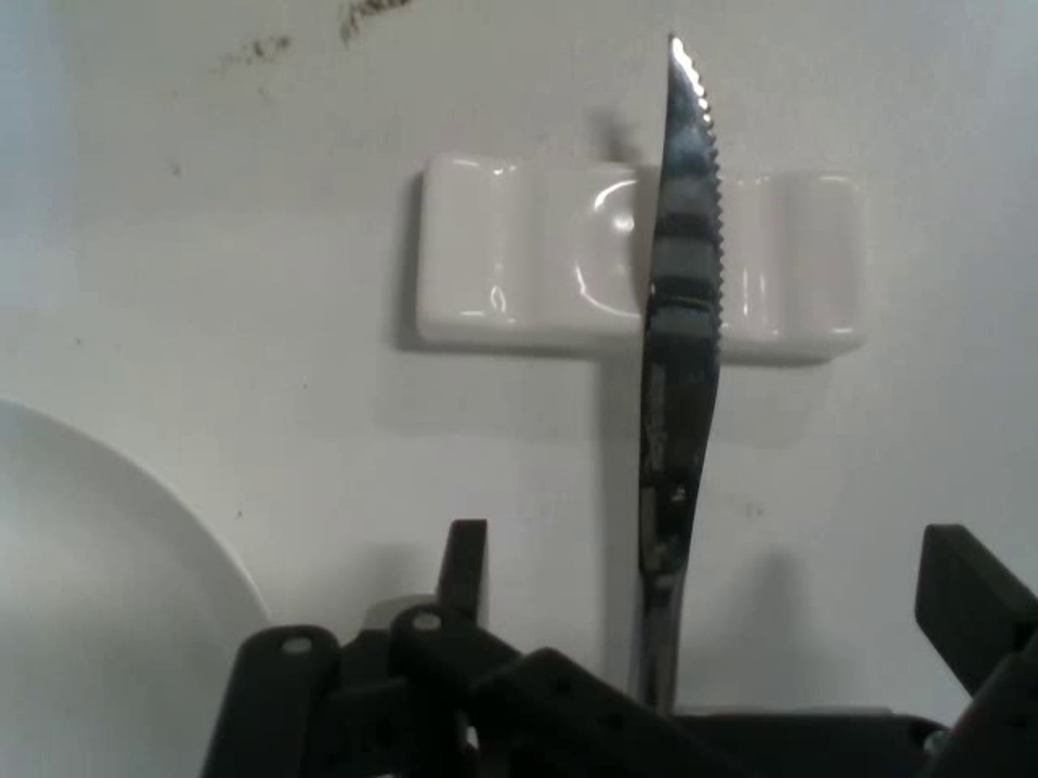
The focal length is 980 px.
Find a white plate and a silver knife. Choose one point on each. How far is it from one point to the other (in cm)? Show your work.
White plate: pixel (127, 608), depth ≈ 22.1 cm
Silver knife: pixel (683, 308), depth ≈ 22.3 cm
Gap across the image ≈ 14.2 cm
Depth gap = 22.3 − 22.1 = 0.2 cm
Total distance = √(gap across the image² + depth gap²) = √(14.2² + 0.2²) = 14.2 cm
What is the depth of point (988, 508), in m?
0.245
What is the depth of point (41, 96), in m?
0.234
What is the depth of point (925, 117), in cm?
25.1
